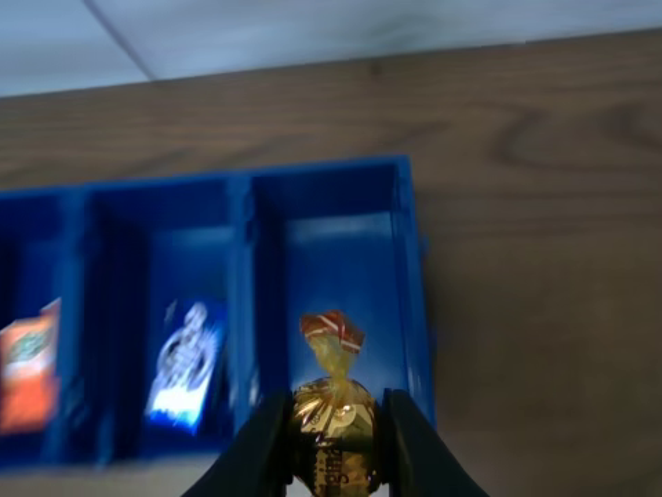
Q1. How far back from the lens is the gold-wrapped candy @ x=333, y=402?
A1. 8.3 cm.

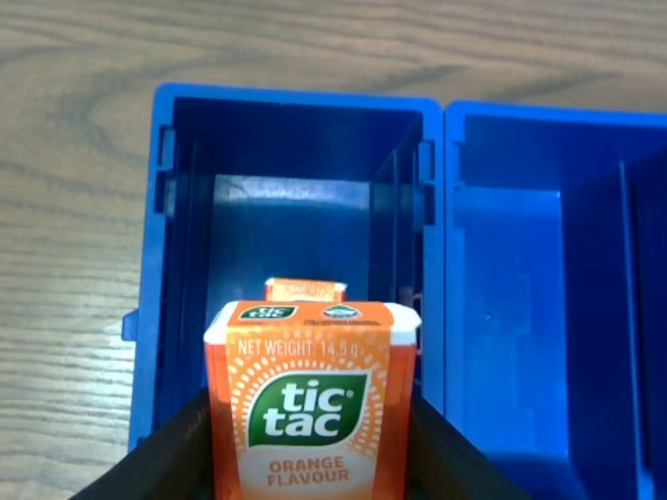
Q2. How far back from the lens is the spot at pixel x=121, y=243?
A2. 22.1 cm.

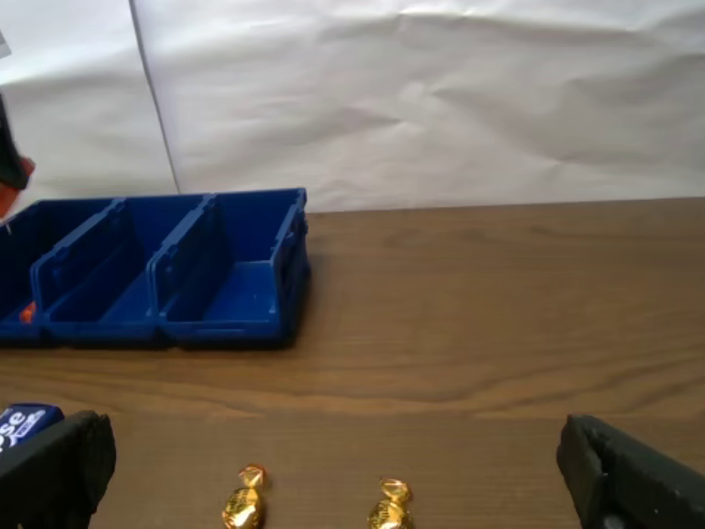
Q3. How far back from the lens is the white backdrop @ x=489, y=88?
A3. 54.3 cm.

